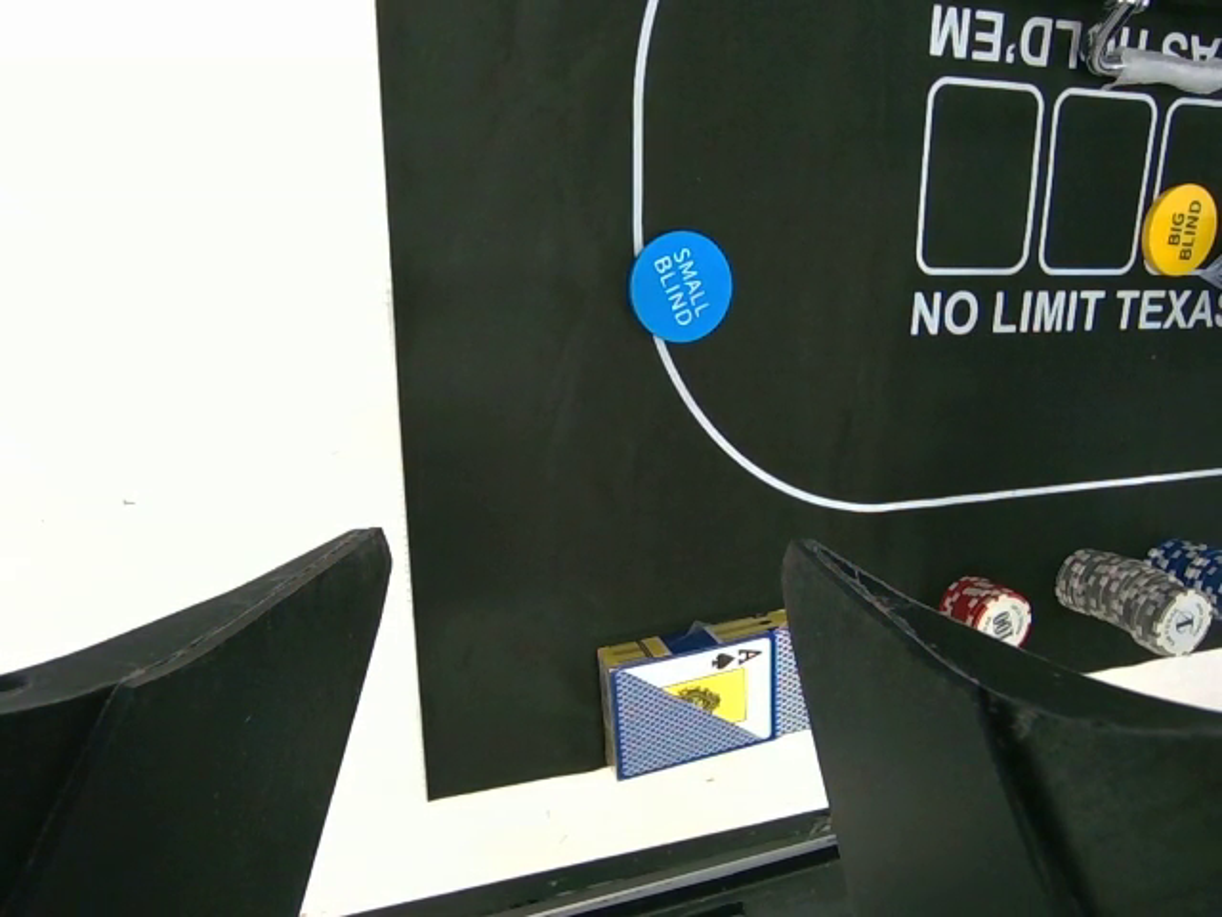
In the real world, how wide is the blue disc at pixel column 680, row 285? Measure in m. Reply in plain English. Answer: I'd say 0.050 metres.
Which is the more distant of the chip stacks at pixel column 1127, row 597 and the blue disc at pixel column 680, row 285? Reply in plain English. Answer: The farther one is the chip stacks.
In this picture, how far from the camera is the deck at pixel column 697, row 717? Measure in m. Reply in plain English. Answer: Approximately 0.383 metres.
